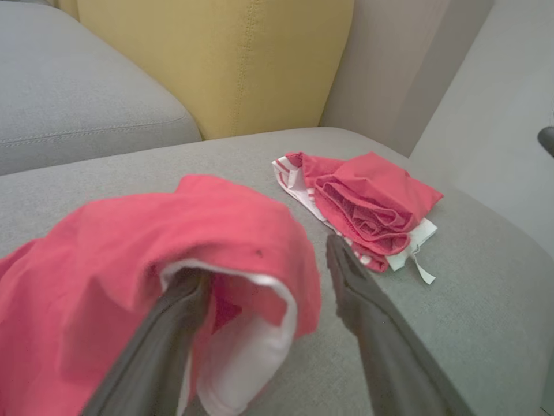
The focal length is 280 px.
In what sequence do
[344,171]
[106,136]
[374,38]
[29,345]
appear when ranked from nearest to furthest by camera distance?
1. [29,345]
2. [344,171]
3. [106,136]
4. [374,38]

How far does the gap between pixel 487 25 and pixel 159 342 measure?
0.955 m

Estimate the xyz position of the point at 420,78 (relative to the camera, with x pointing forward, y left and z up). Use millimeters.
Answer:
(627, -313, 282)

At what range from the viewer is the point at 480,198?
2.572 feet

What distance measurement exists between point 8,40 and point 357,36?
0.799 metres

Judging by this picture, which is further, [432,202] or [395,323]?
[432,202]

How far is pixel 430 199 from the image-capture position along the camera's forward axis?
0.387m

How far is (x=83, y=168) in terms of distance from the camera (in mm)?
310

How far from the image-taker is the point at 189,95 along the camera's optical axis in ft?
2.105

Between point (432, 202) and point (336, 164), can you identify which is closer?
point (336, 164)

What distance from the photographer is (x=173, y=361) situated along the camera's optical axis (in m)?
0.064

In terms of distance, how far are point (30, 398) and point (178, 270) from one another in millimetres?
110

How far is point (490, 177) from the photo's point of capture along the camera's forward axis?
0.758m

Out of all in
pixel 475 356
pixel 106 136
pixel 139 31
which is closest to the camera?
pixel 475 356

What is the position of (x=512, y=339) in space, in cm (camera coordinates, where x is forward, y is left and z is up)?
(26.7, -23.2, -12.9)

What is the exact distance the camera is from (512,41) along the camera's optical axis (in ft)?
2.167

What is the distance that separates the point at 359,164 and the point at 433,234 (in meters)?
0.130

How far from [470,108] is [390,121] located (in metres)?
0.271

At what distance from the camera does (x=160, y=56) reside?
69.7 centimetres

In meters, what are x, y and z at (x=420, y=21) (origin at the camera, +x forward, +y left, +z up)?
(0.569, -0.287, 0.372)

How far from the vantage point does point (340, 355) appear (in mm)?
200

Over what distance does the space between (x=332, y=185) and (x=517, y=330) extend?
241 millimetres

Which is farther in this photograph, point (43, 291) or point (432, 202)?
point (432, 202)
